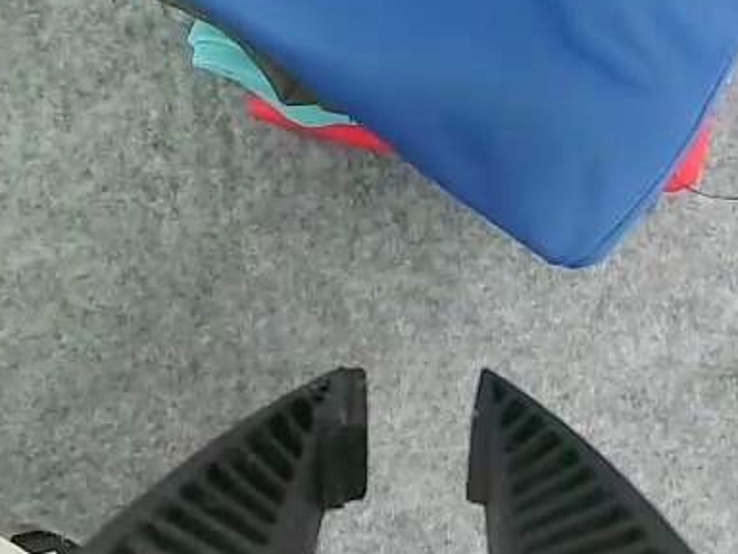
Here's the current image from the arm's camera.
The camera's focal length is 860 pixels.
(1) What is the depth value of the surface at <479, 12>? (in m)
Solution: Looks like 0.202 metres.
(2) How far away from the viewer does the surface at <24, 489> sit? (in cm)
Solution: 25.3 centimetres from the camera.
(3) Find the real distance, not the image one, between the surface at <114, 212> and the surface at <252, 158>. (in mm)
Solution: Approximately 42 millimetres.
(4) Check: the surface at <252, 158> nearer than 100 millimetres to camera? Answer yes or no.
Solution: No.
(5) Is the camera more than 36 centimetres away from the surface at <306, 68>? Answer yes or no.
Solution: No.
